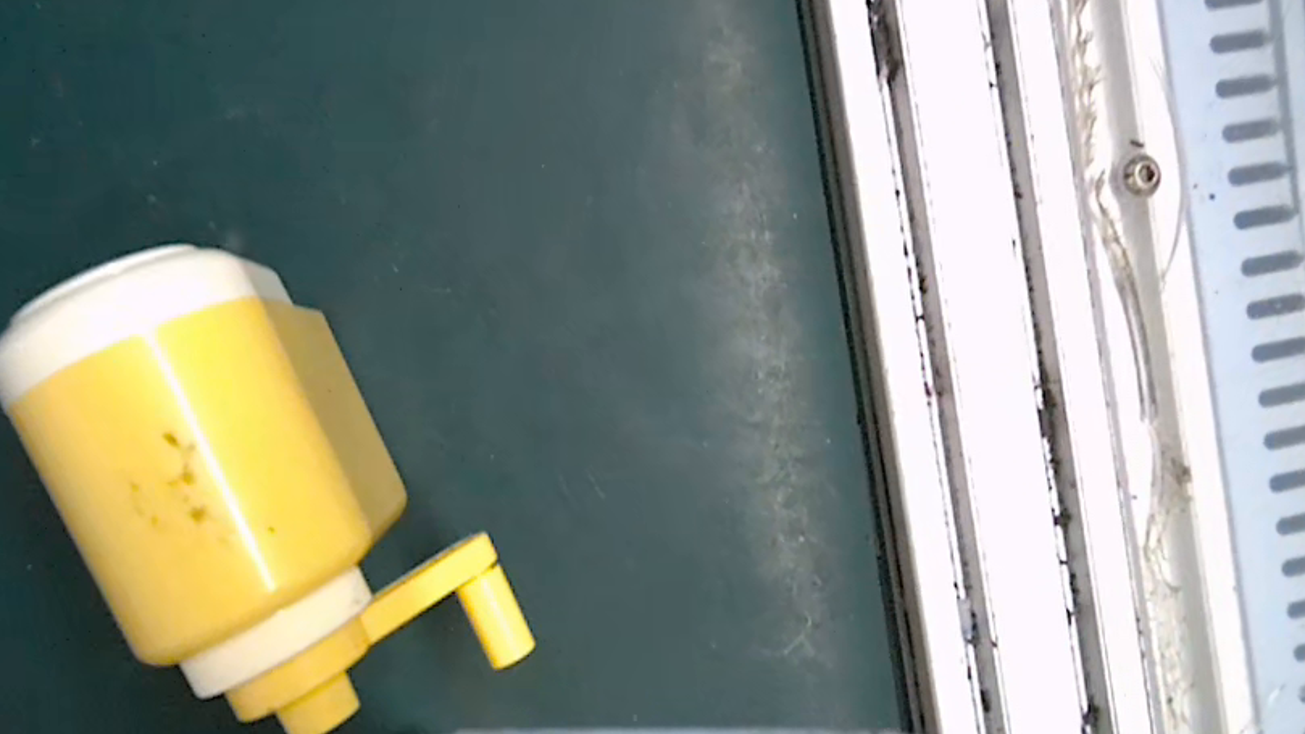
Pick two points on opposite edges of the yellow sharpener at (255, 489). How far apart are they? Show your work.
Actual size: about 7.8 cm
Opposite edges: (132, 255), (351, 670)
Size in pixels = sqrt((351 - 132)^2 + (670 - 255)^2) = 469 px
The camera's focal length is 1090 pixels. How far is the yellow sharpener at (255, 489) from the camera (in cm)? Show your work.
Distance = focal length * actual size / size in pixels = 1090 * 7.8 / 469 = 18.1 cm
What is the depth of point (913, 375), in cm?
28.3
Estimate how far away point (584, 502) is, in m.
0.275
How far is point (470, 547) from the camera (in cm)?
23.1
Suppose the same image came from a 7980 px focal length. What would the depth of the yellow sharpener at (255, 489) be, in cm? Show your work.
Distance = focal length * actual size / size in pixels = 7980 * 7.8 / 469 = 132.7 cm
